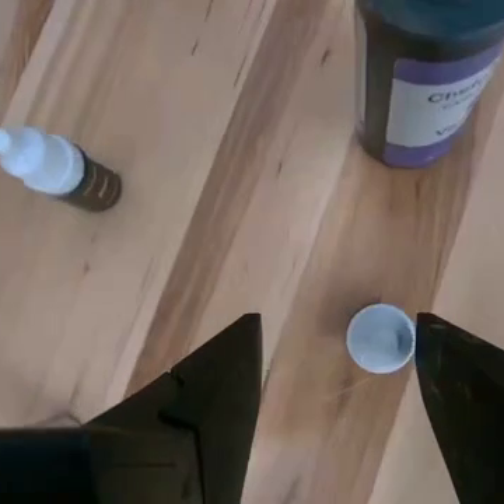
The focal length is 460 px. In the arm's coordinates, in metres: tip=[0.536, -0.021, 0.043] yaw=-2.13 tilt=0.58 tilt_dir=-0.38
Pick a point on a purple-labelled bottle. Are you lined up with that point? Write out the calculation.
Purple-labelled bottle: at (440, 70)
Spot straight below the gripper: (345, 334)
Error right in the image ≈ 0.021 m
Error up in the image ≈ 0.051 m
Image right, in the arm's axes = (cos(yaw), sin(yaw)) = (cos(-2.13), sin(-2.13)) = (-0.531, -0.848)
Image up, in the arm's axes = (-sin(yaw), cos(yaw)) = (0.848, -0.531)
Move = error right × image right + error up × image up = 0.021 × (-0.531, -0.848) + 0.051 × (0.848, -0.531) = (0.032, -0.045) m
Goal = tip + move = (0.536, -0.021) + (0.032, -0.045) = (0.568, -0.066) m
Distance to move = √(0.032² + (-0.045)²) = 0.055 m
Lined up (within 0.02 m)? 0.055 ≥ 0.02, so no
